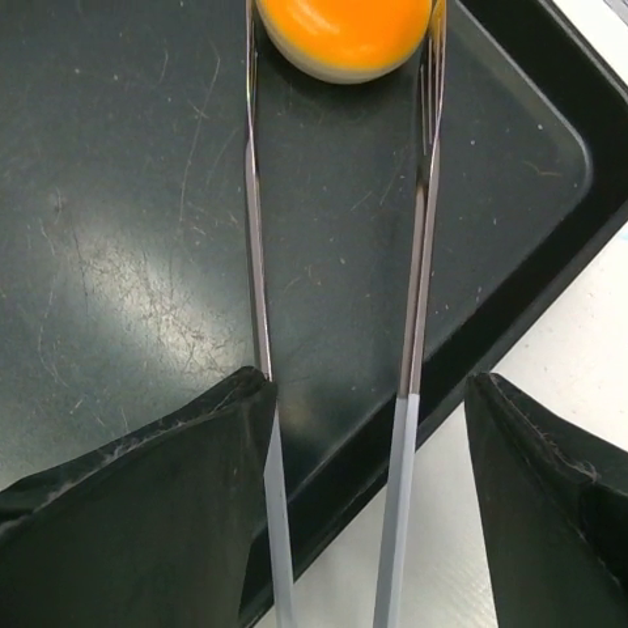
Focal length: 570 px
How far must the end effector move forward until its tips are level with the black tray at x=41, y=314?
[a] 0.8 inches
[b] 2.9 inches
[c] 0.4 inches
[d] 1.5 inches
[d] 1.5 inches
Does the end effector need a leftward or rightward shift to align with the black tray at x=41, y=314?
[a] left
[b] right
[a] left
